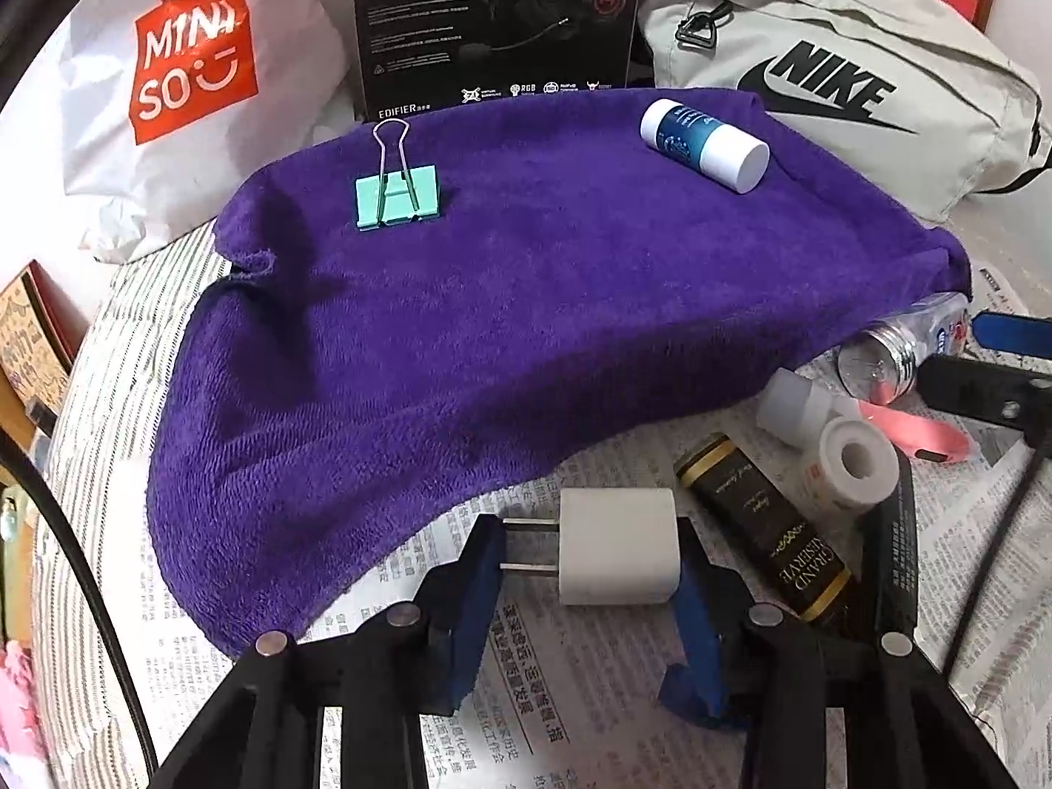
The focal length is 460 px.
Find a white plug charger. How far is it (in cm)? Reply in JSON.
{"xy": [617, 547], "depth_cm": 10.0}
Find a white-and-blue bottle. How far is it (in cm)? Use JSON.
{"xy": [702, 137], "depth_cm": 21.6}
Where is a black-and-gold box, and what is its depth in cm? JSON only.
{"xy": [768, 528], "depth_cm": 12.0}
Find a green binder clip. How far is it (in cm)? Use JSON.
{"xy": [397, 195], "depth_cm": 18.7}
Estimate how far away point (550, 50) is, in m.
0.260
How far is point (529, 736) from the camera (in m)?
0.094
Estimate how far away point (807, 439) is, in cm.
13.2
